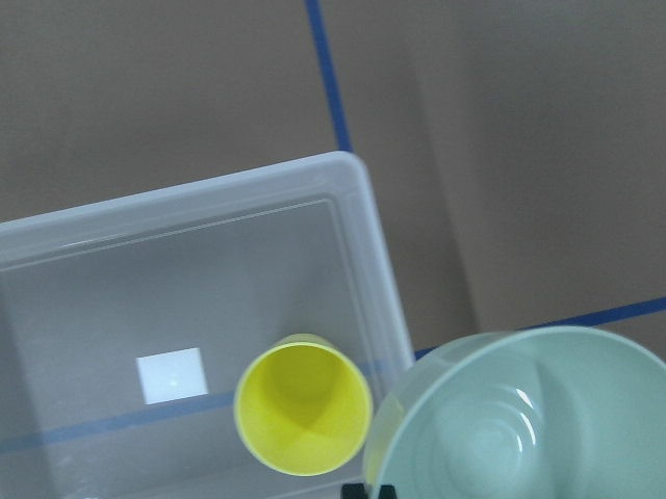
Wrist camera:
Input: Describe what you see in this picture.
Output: A yellow cup is in a pale translucent plastic bin on a brownish-grey surface with blue lines, and a larger pale mint-green round container is close to the camera at the lower right.
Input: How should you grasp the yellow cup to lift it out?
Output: Pinch its wall at the rim with one finger inside and one outside, using gentle force, then lift straight up.
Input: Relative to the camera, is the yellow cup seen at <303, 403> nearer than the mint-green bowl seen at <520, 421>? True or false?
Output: false
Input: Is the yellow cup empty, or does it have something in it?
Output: The yellow cup looks empty.
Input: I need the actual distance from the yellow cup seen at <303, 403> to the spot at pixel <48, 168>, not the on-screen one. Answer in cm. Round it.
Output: Roughly 26 cm in a straight line.
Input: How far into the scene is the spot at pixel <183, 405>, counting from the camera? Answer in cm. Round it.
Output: About 37 cm from the camera.
